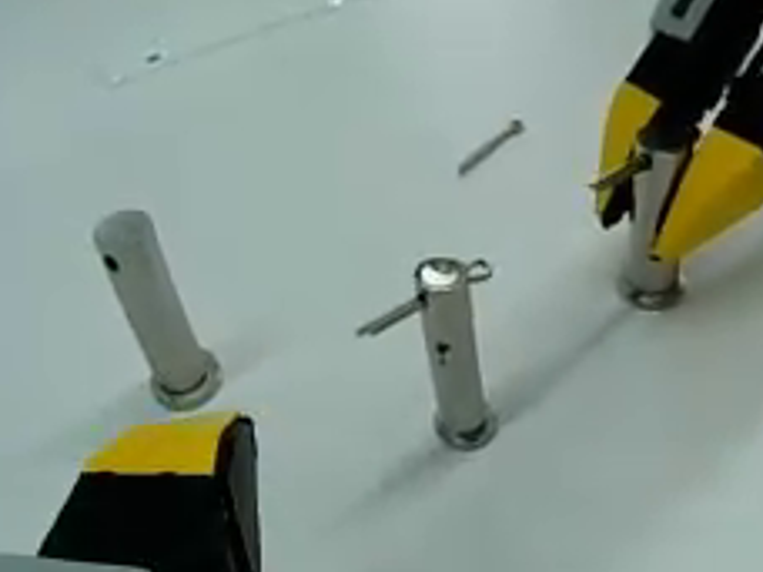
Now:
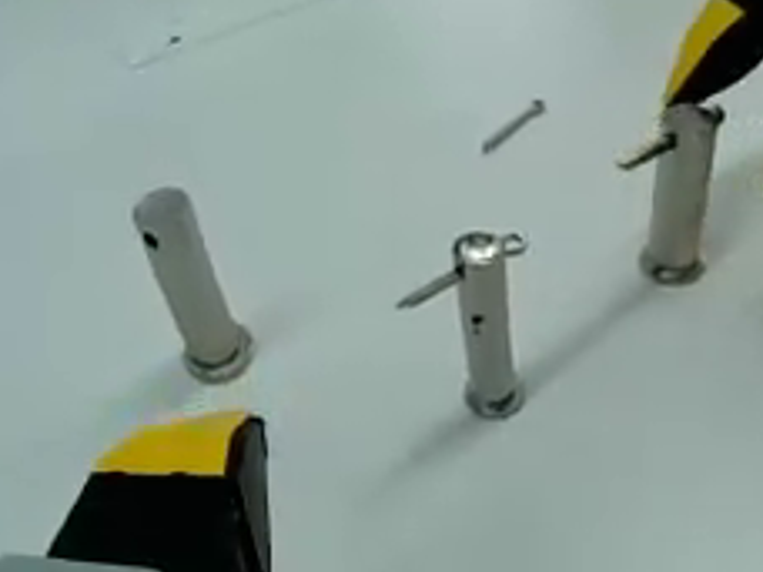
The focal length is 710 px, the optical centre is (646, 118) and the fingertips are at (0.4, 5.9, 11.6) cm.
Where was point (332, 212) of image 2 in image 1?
[304, 233]
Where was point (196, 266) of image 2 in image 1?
[159, 290]
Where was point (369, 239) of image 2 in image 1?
[343, 256]
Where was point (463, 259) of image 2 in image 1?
[425, 285]
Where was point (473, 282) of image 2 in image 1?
[437, 309]
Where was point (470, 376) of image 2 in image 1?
[438, 406]
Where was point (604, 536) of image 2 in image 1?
[580, 570]
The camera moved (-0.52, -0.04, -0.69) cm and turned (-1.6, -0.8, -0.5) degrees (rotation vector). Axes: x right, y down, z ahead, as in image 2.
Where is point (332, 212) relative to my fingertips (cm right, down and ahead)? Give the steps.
Same point in image 1: (304, 233)
Lens distortion: too large to triangulate
Depth ≈ 27.6 cm
Right of the camera ≈ -13.2 cm
Down from the camera ≈ 4.0 cm
Offset = (right, down, depth) - fingertips = (-13.2, 4.0, 27.6) - (0.4, 5.9, 11.6) = (-13.6, -1.9, 16.0) cm
Between the fingers? no
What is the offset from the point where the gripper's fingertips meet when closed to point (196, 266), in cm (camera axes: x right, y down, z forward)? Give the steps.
Same point in image 1: (159, 290)
Lens distortion: too large to triangulate
Depth ≈ 17.8 cm
Right of the camera ≈ -13.5 cm
Down from the camera ≈ 4.4 cm
Offset = (right, down, depth) - fingertips = (-13.5, 4.4, 17.8) - (0.4, 5.9, 11.6) = (-13.9, -1.5, 6.2) cm
Between the fingers? no
